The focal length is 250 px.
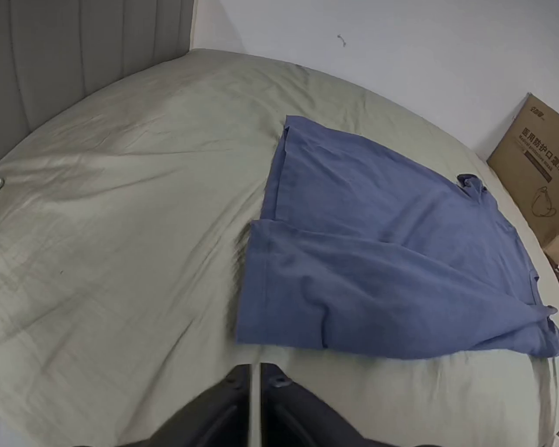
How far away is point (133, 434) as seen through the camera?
0.296 feet

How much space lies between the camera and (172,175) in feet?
0.82

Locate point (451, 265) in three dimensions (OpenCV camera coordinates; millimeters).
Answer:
(233, 47, 282)

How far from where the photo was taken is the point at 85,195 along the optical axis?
0.667ft

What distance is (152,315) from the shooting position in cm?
14.7

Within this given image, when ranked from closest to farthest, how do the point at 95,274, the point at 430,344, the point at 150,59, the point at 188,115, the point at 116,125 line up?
the point at 95,274, the point at 430,344, the point at 116,125, the point at 188,115, the point at 150,59

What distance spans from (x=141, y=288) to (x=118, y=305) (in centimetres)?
2.2

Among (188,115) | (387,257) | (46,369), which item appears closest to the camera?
(46,369)

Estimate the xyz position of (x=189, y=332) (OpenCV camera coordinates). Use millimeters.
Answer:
(-60, 72, 147)

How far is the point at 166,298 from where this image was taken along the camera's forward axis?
0.16 meters

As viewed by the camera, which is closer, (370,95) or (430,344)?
(430,344)

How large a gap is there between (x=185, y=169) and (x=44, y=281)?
18.4 cm

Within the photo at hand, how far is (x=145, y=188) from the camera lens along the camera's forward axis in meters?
0.23

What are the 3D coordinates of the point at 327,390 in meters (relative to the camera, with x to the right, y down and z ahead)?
(0.036, 0.113, 0.142)

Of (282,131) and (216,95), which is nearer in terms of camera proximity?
(282,131)

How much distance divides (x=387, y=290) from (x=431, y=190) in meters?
0.29

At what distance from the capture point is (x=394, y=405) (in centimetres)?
14.2

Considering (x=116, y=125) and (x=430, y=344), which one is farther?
(x=116, y=125)

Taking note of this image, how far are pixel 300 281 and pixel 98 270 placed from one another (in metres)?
0.16

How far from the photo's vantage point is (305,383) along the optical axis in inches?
5.59

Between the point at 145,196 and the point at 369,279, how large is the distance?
0.754ft

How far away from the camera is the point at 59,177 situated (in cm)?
21.1

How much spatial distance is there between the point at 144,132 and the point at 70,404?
1.086 feet
